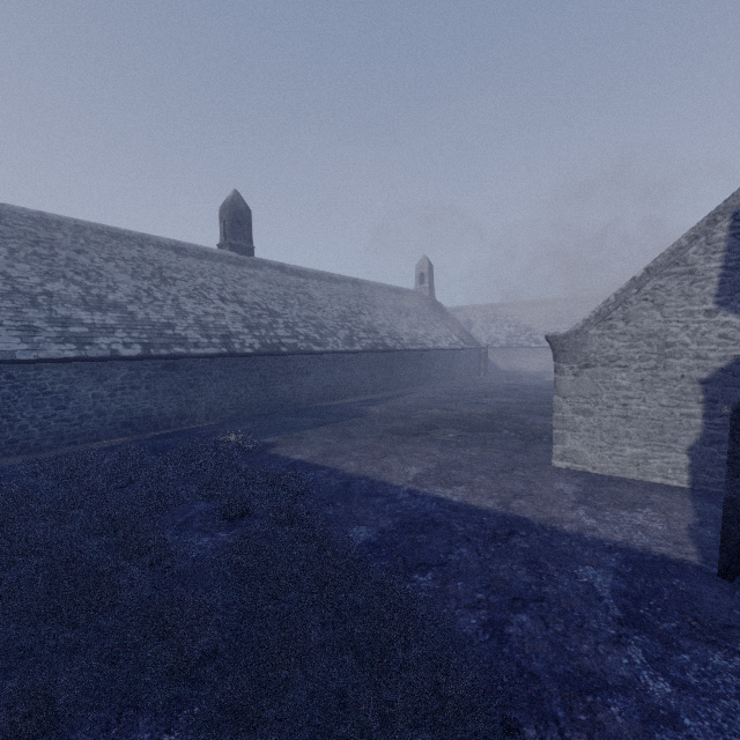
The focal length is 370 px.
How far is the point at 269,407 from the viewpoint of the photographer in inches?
703

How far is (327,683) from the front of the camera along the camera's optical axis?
302 cm

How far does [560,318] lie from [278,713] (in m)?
49.3

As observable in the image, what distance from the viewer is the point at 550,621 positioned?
4078 millimetres

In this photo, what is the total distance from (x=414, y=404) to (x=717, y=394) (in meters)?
13.2

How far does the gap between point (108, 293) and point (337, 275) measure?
1809cm

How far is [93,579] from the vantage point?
4086 millimetres

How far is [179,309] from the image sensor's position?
53.4 ft

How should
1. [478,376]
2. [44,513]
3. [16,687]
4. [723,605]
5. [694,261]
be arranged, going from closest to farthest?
1. [16,687]
2. [723,605]
3. [44,513]
4. [694,261]
5. [478,376]

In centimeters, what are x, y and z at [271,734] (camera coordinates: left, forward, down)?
(72, 271, 267)

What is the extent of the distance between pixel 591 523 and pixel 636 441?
10.2 feet

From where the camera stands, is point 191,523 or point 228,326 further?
point 228,326

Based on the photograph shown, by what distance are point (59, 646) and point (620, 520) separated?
782cm

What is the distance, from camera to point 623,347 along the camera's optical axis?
828 cm

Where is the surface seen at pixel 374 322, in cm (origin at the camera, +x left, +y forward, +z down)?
(-30, 2720, -353)

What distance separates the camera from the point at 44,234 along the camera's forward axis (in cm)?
1524

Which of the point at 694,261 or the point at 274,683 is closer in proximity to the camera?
the point at 274,683

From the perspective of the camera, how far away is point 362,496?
7570mm

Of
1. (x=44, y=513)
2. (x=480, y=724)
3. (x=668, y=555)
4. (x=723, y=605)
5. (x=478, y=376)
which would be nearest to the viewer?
(x=480, y=724)

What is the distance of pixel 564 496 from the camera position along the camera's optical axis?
7.43 meters

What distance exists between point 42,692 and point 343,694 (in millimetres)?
2399

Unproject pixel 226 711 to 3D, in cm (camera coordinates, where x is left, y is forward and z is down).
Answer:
(110, 284, 262)
